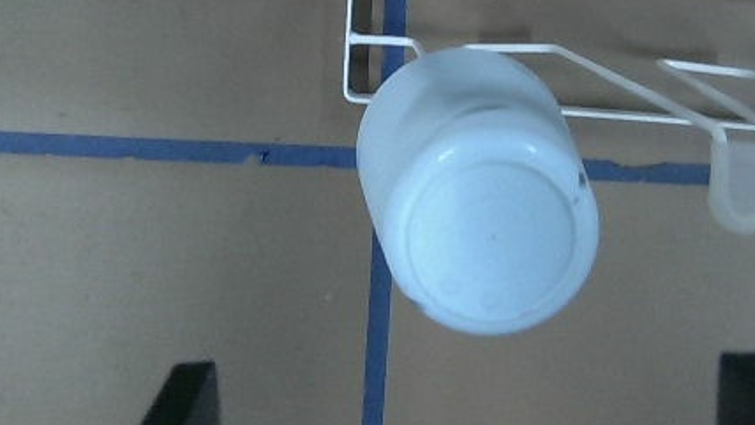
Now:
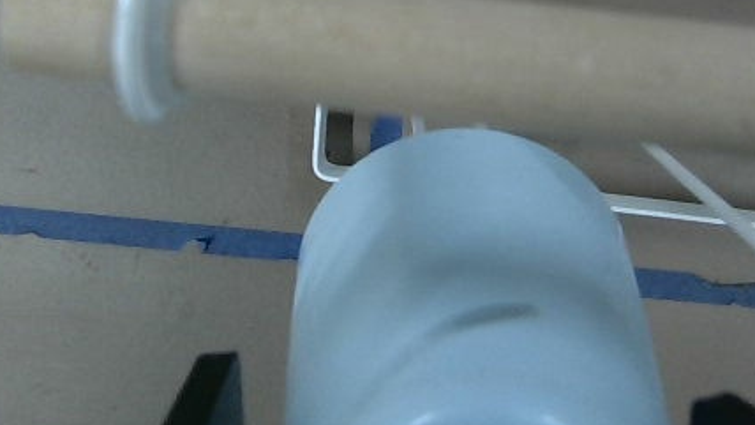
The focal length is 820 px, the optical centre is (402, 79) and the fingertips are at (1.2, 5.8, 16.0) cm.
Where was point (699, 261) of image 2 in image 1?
[615, 151]
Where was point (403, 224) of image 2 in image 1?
[435, 84]
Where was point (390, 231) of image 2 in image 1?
[429, 87]
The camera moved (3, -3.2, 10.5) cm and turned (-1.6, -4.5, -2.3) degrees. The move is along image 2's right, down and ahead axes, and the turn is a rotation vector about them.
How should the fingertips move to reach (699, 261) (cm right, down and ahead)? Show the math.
Same point in image 1: (615, 151)
Lens distortion: small
With the camera's turn undone = (615, 151) rotated by (1.6, 4.5, 2.3) degrees = (682, 139)
Disparity in y = 139 − 261 = -122 px
Pixels from centre = 139 − 79 = 60 px
Depth = (focal length × move down − pixels from centre × move ahead) / disparity = (820 × (-3.2) − 60 × 10.5) / (-122) = (-2624 − 630) / (-122) = -3254 / (-122) = 26.7 cm
Right of the camera = (x − centre x) × depth / focal length = (699 − 402) × 26.7 / 820 = 9.7 cm
Down from the camera = (y − centre y) × depth / focal length = (261 − 79) × 26.7 / 820 = 5.9 cm
From the fingertips = (right, down, depth) − fingertips = (9.7, 5.9, 26.7) − (1.2, 5.8, 16.0) = (8.5, 0.1, 10.7) cm
Would the fingertips close on that exact spot? no
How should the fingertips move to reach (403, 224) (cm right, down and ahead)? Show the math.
Same point in image 1: (435, 84)
Lens distortion: small
With the camera's turn undone = (435, 84) rotated by (1.6, 4.5, 2.3) degrees = (500, 64)
Disparity in y = 64 − 224 = -160 px
Pixels from centre = 64 − 79 = -15 px
Depth = (focal length × move down − pixels from centre × move ahead) / disparity = (820 × (-3.2) − (-15) × 10.5) / (-160) = (-2624 − (-157.5)) / (-160) = -2466.5 / (-160) = 15.4 cm
Right of the camera = (x − centre x) × depth / focal length = (403 − 402) × 15.4 / 820 = 0.0 cm
Down from the camera = (y − centre y) × depth / focal length = (224 − 79) × 15.4 / 820 = 2.7 cm
From the fingertips = (right, down, depth) − fingertips = (0.0, 2.7, 15.4) − (1.2, 5.8, 16.0) = (-1.2, -3.1, -0.6) cm
Would the fingertips close on that exact spot? no
